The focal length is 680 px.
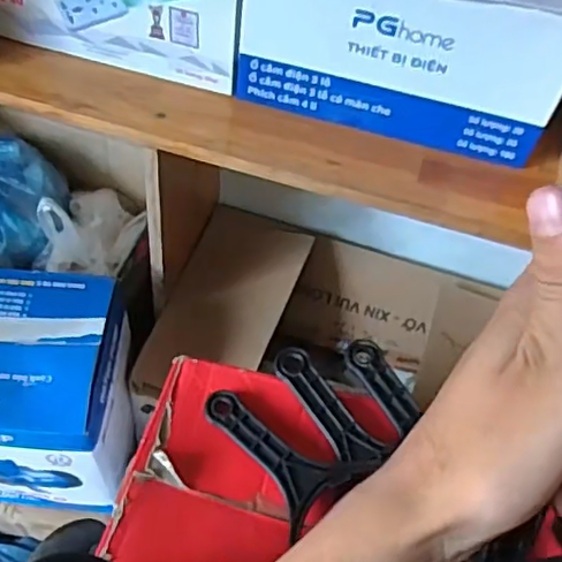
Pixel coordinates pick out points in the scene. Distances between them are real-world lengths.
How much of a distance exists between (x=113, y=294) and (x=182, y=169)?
0.616 ft

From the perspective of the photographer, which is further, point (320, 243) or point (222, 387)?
point (320, 243)

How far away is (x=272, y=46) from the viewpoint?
645 millimetres

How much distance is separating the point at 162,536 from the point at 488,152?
0.45m

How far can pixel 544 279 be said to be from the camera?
0.23 m

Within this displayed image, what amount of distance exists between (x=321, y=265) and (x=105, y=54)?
1.308 ft

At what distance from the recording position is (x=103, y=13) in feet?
2.17

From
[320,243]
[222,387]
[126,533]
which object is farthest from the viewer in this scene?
[320,243]

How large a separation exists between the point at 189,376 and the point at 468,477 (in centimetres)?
38.4

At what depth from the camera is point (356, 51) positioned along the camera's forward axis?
0.62 m

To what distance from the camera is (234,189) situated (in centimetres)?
95.3

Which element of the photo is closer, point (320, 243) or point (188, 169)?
point (188, 169)

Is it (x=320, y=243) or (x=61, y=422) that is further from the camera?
(x=320, y=243)

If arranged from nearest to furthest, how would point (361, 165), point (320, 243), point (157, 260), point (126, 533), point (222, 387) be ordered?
1. point (126, 533)
2. point (222, 387)
3. point (361, 165)
4. point (157, 260)
5. point (320, 243)

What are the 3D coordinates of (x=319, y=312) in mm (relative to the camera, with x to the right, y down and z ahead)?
(50, 46, 941)

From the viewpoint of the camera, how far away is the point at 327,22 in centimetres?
61.2

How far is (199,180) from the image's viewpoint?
891mm

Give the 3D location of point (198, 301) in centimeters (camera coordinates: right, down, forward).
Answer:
(-11.0, 2.8, 88.6)

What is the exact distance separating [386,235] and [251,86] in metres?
0.33

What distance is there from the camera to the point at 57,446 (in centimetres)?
66.1

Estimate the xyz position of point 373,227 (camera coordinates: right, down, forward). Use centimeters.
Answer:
(12.0, -6.9, 93.3)

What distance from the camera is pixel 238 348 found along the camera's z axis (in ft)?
2.64

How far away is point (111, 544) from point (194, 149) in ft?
1.21
